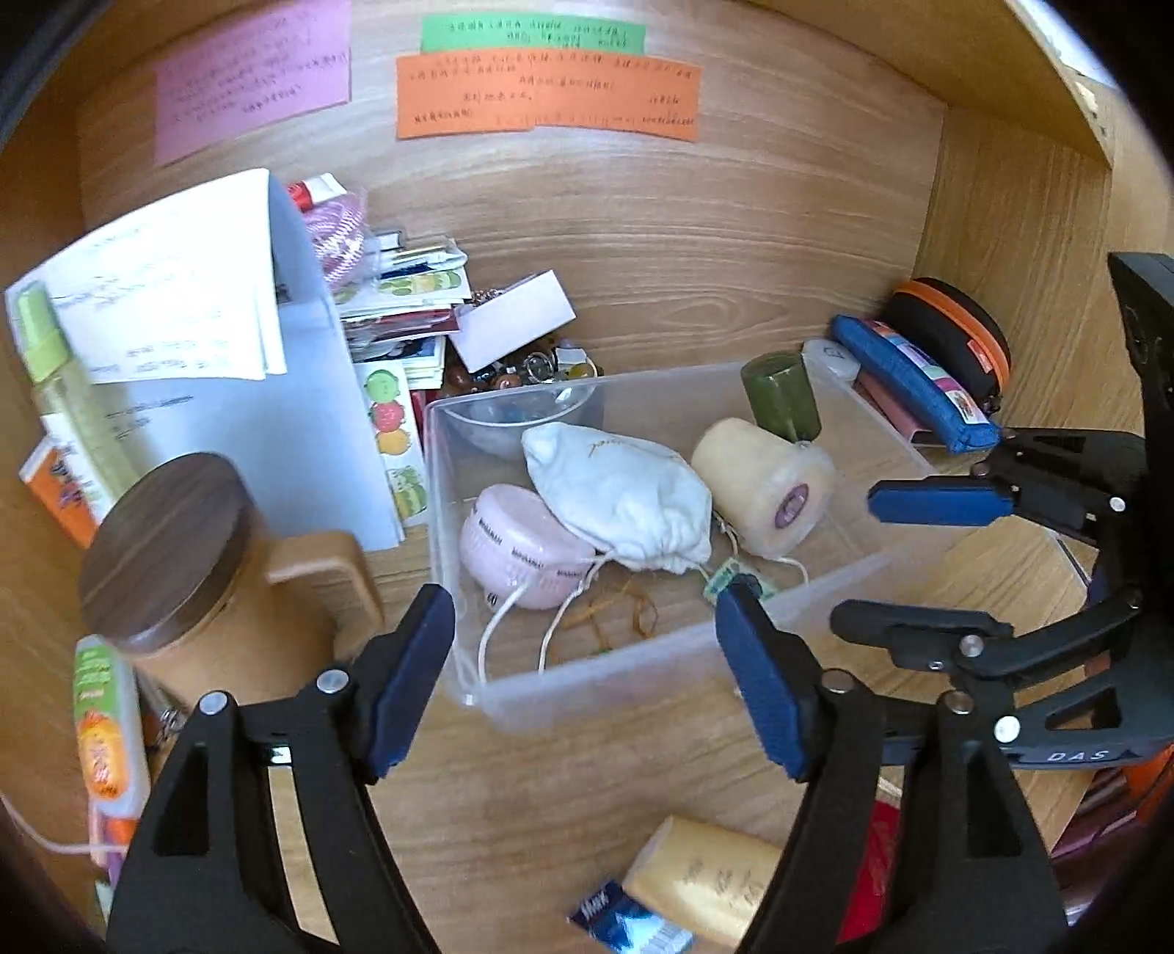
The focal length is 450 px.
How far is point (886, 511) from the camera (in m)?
0.147
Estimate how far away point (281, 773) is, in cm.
14.1
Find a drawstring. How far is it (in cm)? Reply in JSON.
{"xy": [624, 499], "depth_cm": 20.1}
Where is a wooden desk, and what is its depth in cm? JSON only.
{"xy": [587, 793], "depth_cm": 15.6}
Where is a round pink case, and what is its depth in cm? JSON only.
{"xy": [512, 544], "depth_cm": 18.1}
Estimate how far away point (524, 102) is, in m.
0.213
